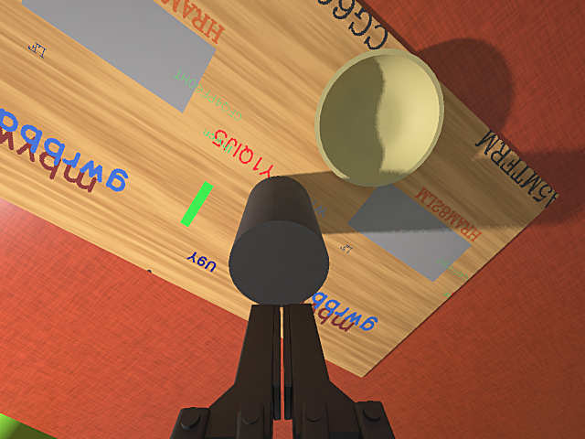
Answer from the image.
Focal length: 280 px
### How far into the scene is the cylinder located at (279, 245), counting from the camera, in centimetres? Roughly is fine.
13

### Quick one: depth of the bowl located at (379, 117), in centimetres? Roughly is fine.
19

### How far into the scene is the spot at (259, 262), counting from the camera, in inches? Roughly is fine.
5

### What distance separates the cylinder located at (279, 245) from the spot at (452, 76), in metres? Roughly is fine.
0.17

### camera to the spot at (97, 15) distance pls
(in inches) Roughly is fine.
6

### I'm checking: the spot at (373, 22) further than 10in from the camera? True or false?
false

